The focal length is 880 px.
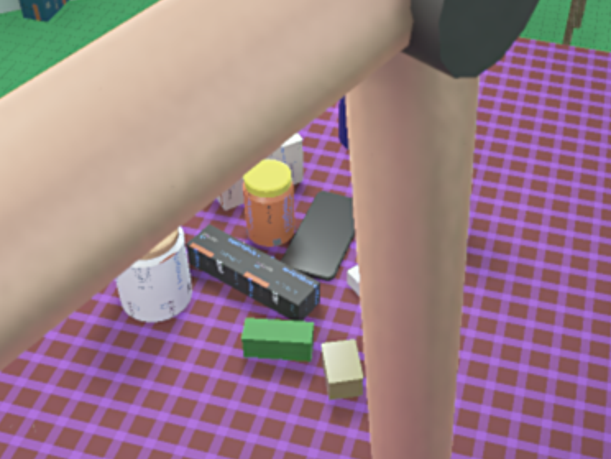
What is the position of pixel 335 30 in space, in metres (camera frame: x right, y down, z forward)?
(0.009, -0.061, 0.269)

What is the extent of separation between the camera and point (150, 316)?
107.9 cm

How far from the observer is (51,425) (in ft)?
3.263

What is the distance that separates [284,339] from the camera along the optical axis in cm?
102.4

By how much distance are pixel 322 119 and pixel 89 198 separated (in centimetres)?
115.8

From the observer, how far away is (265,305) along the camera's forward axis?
3.623ft

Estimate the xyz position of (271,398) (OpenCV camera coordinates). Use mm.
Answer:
(-37, 192, 1010)

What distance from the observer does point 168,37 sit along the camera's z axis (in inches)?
9.79

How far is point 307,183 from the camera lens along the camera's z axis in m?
1.266

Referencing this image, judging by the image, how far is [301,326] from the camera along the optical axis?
1037mm

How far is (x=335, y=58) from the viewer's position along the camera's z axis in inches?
10.72

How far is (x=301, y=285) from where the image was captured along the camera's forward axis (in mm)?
1079

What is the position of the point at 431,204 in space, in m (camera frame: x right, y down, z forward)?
(0.057, -0.011, 0.393)

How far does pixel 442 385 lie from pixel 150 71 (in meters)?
0.335
